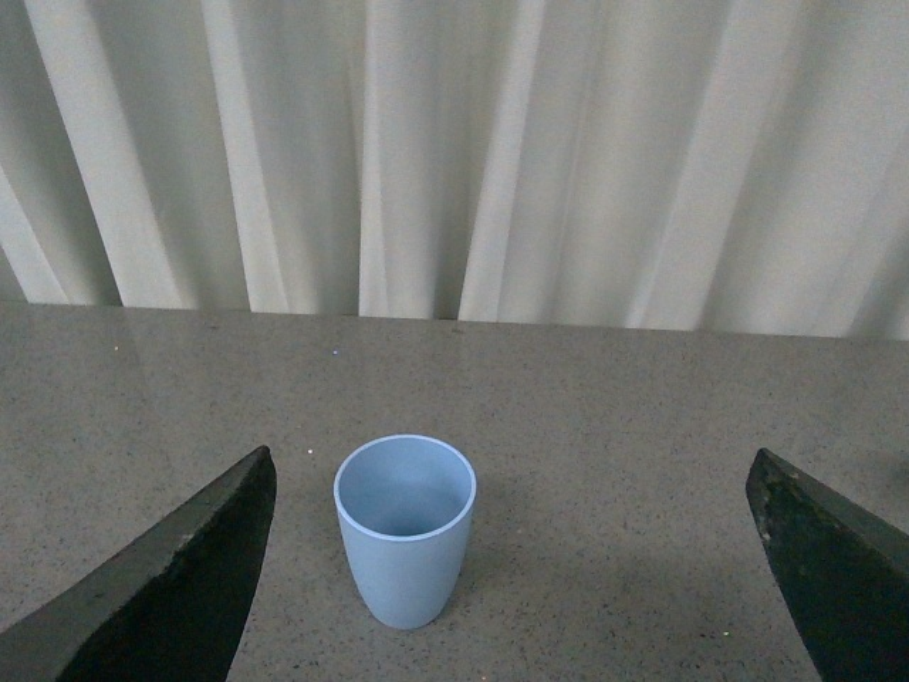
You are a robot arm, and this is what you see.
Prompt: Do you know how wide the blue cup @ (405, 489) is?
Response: About 7 centimeters.

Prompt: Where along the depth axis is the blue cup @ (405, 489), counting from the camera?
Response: About 37 centimeters.

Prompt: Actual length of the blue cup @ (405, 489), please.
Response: About 11 centimeters.

